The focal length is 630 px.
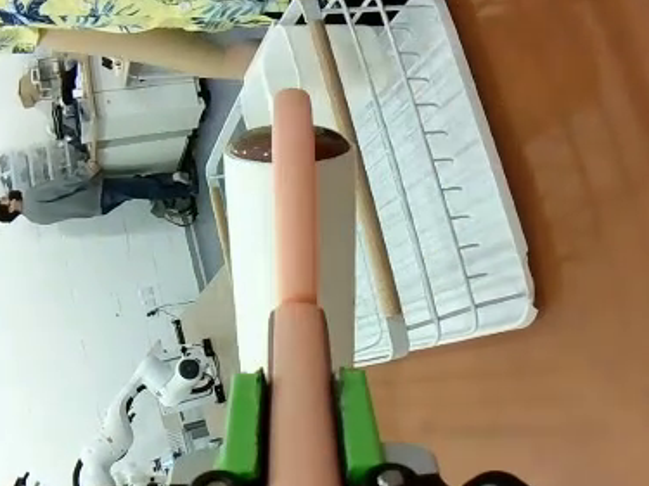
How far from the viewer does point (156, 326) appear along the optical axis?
559.1 cm

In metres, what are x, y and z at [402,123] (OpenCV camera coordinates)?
(0.078, -0.120, 0.618)

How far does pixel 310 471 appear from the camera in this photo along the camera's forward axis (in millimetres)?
124

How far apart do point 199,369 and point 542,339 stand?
1.631 m

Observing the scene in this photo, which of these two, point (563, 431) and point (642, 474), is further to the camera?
point (563, 431)

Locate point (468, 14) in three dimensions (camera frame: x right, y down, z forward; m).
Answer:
(0.126, -0.200, 0.516)

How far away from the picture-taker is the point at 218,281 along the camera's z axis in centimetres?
213.9

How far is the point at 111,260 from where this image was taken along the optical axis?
553.7 cm

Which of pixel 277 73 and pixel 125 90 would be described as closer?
pixel 277 73

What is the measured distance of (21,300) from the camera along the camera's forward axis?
5.059m

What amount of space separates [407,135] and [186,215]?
18.058 ft

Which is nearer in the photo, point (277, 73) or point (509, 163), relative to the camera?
point (509, 163)

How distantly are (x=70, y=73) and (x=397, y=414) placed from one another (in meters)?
5.284

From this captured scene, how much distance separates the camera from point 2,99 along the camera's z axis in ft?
17.479

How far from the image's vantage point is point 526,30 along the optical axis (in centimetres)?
45.6

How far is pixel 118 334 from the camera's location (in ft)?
17.734

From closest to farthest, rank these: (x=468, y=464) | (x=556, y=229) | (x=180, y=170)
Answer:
(x=556, y=229) → (x=468, y=464) → (x=180, y=170)

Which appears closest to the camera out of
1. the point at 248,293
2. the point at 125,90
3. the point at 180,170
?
the point at 248,293

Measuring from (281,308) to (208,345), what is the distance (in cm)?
234.1

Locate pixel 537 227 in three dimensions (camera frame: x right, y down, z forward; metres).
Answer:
(0.173, -0.013, 0.489)

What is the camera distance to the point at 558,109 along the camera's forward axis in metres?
0.444

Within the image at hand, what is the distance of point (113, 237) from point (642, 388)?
5643 mm

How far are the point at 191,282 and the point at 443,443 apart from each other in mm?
5383
